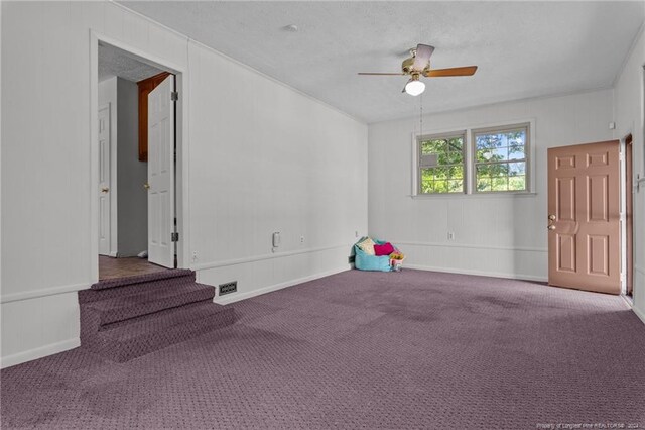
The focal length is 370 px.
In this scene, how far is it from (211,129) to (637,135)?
14.5 ft

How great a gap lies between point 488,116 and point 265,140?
3751 mm

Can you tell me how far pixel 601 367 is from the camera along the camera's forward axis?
248 centimetres

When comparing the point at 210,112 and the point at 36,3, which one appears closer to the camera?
the point at 36,3

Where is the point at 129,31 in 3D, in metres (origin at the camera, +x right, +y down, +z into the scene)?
(-1.71, -1.62, 3.28)

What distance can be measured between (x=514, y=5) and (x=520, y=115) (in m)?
3.04

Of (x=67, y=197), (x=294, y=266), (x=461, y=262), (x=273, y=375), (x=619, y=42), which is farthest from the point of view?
(x=461, y=262)

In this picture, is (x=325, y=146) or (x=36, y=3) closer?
(x=36, y=3)

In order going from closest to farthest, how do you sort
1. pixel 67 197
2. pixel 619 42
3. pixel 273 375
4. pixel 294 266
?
1. pixel 273 375
2. pixel 67 197
3. pixel 619 42
4. pixel 294 266

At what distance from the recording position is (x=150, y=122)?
4352 millimetres

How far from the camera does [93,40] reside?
3.01 meters

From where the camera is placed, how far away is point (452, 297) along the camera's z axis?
457 cm

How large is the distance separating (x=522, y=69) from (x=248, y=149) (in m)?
3.50

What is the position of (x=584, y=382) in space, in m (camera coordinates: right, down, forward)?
(1.61, 1.03, 2.27)

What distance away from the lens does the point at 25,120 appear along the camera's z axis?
2.63 m

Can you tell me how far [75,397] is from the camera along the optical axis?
2.11 meters

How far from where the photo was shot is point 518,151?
588cm

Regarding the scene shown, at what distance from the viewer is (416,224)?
6.78 meters

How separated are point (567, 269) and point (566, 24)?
3180 mm

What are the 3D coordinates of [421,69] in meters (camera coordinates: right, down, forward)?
(1.02, -1.50, 3.81)

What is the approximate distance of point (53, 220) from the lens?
2777 mm

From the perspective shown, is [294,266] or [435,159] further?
[435,159]

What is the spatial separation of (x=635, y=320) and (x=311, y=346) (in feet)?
10.3
